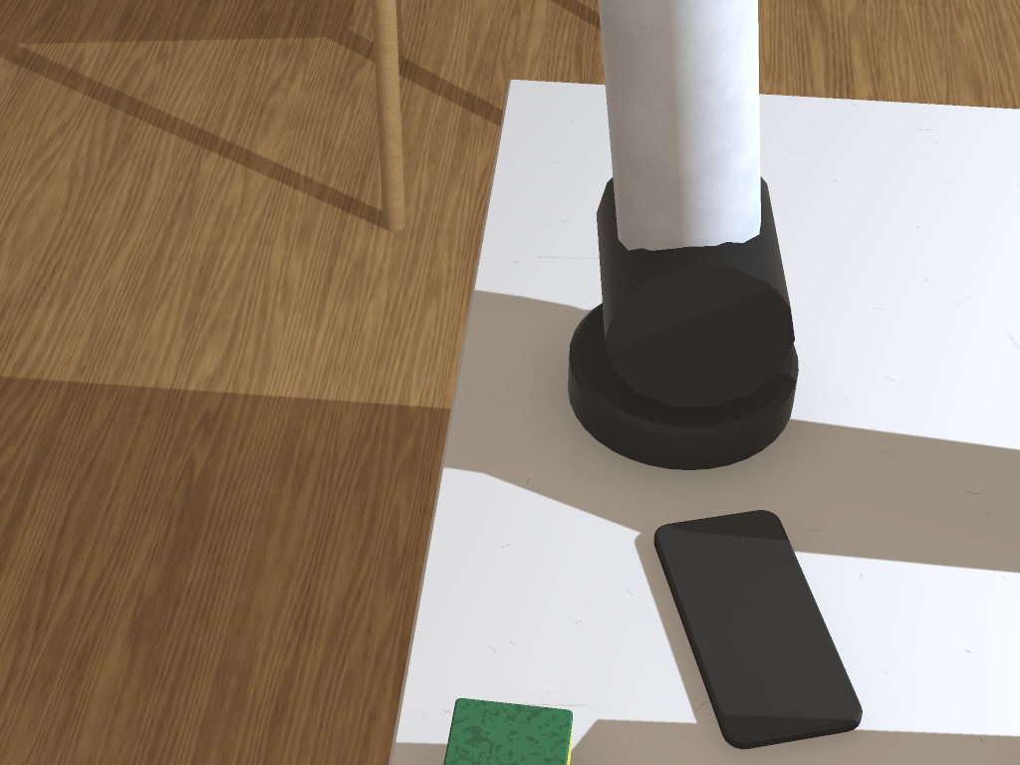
Determine whether point (681, 185) or point (796, 331) is closer to the camera.
Answer: point (681, 185)
Work out how far the phone at (756, 631) is from the camera's viewpoint. (in cm)
Answer: 93.1
For point (422, 217) and point (752, 583), which is farther from the camera?
Answer: point (422, 217)
Could you work out the distance between point (796, 331) and point (422, 217)? (in cm)
Answer: 117.0
i need the depth for point (587, 276)
(in cm)
Answer: 116.0
